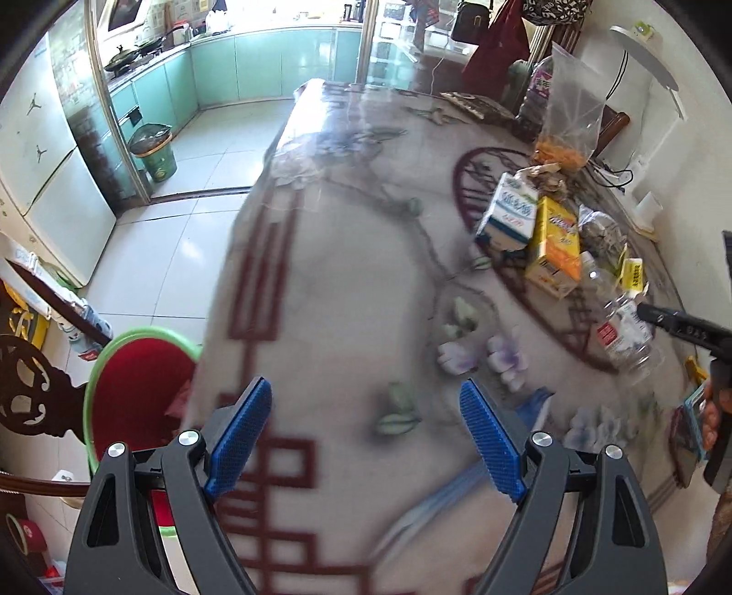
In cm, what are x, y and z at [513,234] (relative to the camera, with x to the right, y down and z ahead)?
(15.0, -7.6, 25.2)

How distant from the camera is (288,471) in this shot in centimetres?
16.4

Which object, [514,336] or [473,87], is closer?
[514,336]

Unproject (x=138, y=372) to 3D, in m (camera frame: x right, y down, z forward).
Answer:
(-0.308, 0.086, 0.279)

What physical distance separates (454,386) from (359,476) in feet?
0.325

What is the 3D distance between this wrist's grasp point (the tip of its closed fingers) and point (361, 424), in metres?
0.073

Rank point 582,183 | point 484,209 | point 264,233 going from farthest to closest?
point 582,183 > point 484,209 > point 264,233

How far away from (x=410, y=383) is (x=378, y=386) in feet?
0.080

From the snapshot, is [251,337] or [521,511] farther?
[251,337]

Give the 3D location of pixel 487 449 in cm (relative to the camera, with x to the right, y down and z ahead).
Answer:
(4.2, 5.0, 8.4)

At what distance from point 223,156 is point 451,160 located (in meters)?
1.698

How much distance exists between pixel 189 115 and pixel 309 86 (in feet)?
7.473

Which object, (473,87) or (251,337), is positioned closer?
(251,337)

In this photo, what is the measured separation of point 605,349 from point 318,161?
16.53 inches

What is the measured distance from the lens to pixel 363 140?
1.154 feet

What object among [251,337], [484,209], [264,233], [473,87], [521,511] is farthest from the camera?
[473,87]

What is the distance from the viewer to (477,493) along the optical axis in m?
0.168

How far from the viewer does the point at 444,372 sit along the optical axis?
0.693 ft

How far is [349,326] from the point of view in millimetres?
220

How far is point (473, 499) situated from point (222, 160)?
193.8 cm

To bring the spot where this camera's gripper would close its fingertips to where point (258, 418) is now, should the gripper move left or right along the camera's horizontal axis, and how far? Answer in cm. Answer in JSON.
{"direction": "left", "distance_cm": 4.2}

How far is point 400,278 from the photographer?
0.247 metres

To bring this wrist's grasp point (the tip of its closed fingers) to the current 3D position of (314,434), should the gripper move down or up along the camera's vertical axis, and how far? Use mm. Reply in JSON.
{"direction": "down", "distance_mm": 53}

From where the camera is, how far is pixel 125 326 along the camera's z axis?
89.3 cm

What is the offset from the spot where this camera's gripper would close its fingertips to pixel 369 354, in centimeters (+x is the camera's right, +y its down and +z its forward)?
(0.3, 0.1, 8.1)

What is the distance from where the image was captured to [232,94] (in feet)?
5.796

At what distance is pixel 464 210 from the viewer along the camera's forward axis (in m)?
0.305
